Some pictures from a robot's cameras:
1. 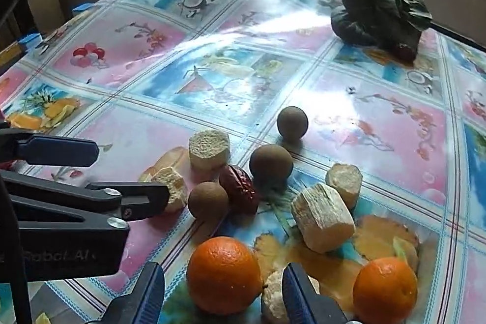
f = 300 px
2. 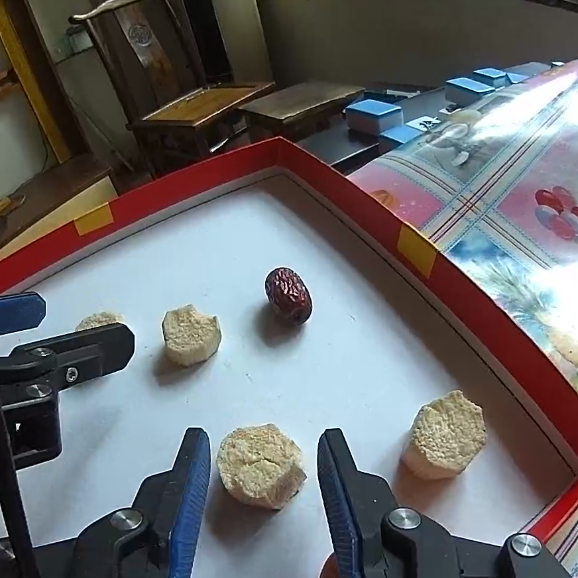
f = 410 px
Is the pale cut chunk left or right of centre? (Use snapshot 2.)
Right

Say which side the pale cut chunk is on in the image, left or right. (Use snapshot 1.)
Right

